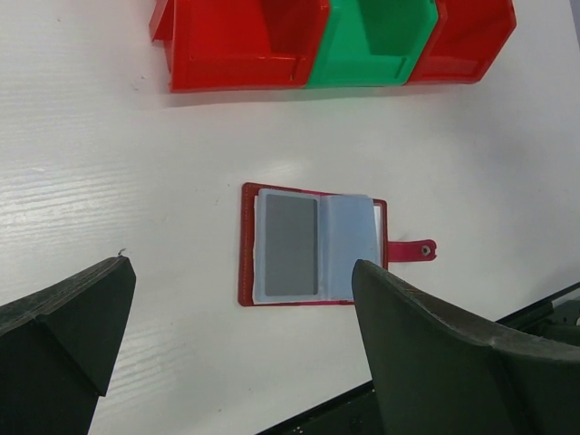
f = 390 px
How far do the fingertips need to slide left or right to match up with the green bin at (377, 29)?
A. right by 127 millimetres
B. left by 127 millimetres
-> A. right by 127 millimetres
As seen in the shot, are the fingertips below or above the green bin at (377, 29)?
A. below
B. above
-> A. below
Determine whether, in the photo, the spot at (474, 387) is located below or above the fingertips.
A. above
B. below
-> B. below
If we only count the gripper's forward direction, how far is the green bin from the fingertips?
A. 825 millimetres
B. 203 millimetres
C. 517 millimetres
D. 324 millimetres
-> D. 324 millimetres
